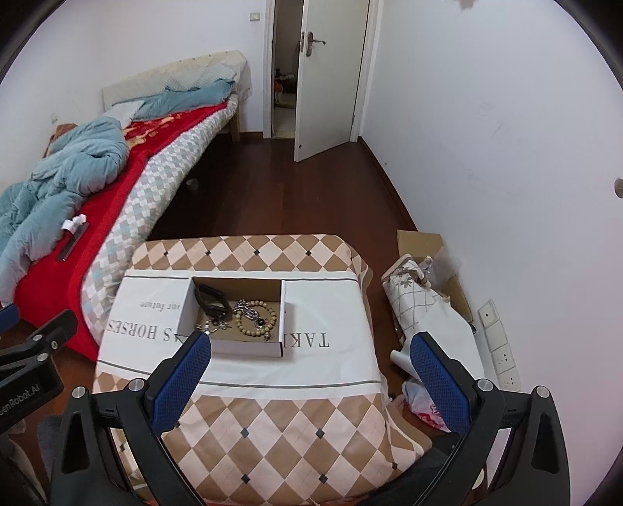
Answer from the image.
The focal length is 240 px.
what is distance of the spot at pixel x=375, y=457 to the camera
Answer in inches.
11.2
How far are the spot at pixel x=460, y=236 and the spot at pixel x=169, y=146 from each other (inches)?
54.5
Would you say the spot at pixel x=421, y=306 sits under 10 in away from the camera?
Nope
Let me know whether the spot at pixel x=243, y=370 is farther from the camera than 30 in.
Nope
